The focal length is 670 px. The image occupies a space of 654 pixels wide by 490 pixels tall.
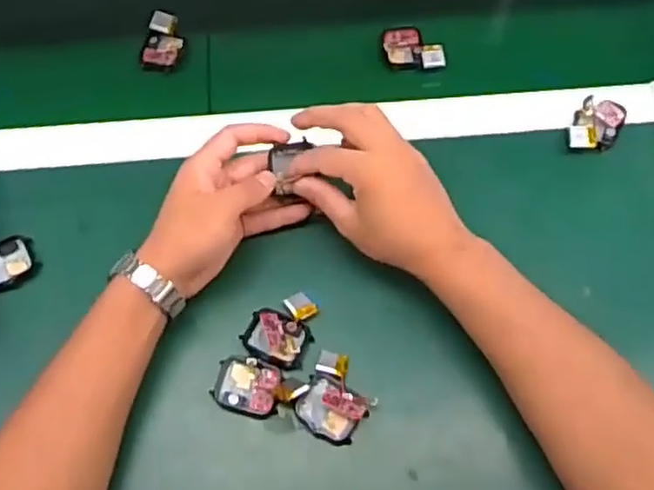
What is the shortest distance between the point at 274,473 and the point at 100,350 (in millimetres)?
143

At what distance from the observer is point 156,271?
0.450 meters

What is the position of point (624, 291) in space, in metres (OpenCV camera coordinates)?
(0.242, 0.038, 0.551)

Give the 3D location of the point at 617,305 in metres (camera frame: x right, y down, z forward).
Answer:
(0.237, 0.049, 0.553)

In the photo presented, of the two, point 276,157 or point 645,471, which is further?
point 276,157

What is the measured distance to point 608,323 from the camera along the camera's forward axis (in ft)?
1.819

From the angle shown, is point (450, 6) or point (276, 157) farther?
point (450, 6)

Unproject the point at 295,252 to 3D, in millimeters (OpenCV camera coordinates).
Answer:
(-25, 6, 522)

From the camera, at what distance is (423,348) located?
491 mm

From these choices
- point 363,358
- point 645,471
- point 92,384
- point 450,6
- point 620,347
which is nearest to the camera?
point 645,471

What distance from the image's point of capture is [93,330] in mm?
431

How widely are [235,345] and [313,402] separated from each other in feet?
0.227

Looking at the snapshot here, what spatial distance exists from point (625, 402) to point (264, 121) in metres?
0.310

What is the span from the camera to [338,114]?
48.3cm

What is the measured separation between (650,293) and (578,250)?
0.064 metres

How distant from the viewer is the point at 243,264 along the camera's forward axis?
51.4 centimetres

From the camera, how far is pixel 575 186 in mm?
563

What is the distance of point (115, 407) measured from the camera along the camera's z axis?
444mm

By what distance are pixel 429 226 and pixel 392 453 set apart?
158mm

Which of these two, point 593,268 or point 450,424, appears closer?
point 450,424

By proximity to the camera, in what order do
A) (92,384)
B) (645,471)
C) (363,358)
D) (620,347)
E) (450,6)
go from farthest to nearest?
(450,6)
(620,347)
(363,358)
(92,384)
(645,471)

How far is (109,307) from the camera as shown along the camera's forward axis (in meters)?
0.436

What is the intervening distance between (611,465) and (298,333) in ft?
0.722
